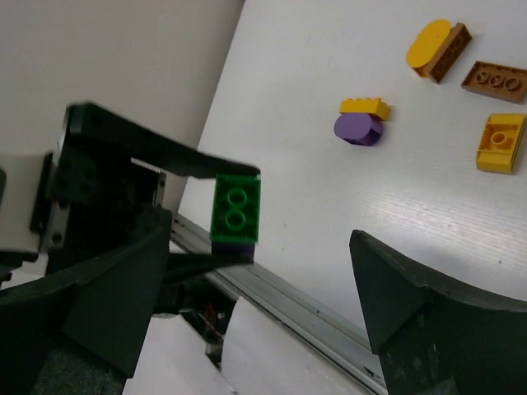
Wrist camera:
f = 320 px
**For alignment with the purple rounded brick at (357,127), would you move the gripper left or right?**
right

**How much more must the gripper move forward for its fingers to be level with the green brick at (236,193) in centimeters?**
6.3 centimeters

**Left or right: where is the green brick at (236,193) relative to the jaws?**
left

